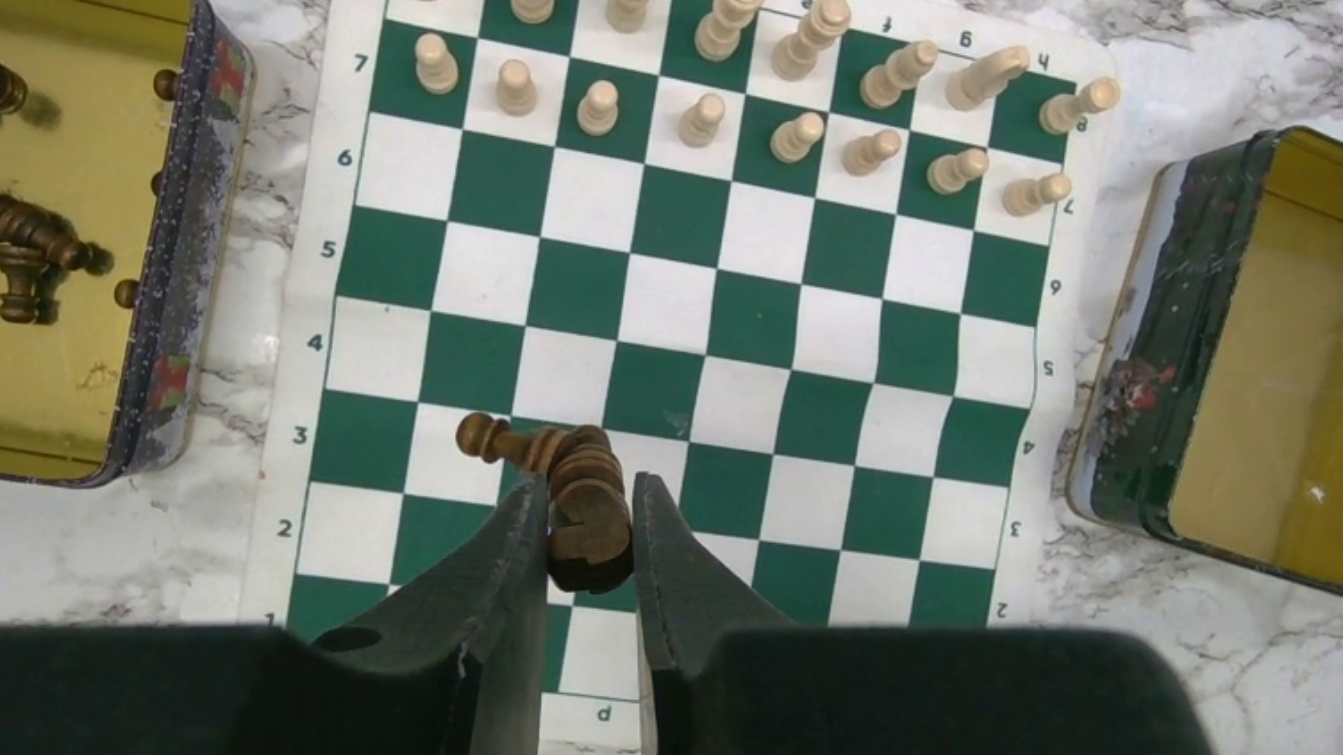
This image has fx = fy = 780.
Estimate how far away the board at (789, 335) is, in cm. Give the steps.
True size: about 33.2 cm
Opposite edges: (291, 267), (1070, 374)
Size in the image = sqrt((1070 - 291)^2 + (374 - 267)^2) = 786 px
Distance = focal length * true size / size in the image = 780 * 33.2 / 786 = 32.9 cm
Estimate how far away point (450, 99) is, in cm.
30.5
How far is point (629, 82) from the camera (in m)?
0.314
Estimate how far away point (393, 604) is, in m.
0.085
